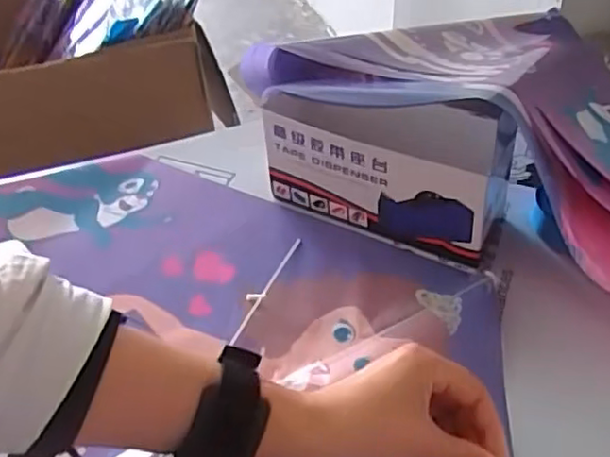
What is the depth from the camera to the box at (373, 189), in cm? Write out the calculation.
Edge pixels: (268, 173), (507, 187)
Real span across the view ≈ 21.3 cm
Apparent span = √((507 - 268)² + (187 - 173)²) = 239 px
Focal length ≈ 640 px
Distance from the camera = focal length · real span / apparent span = 640 · 21.3 / 239 = 57.0 cm
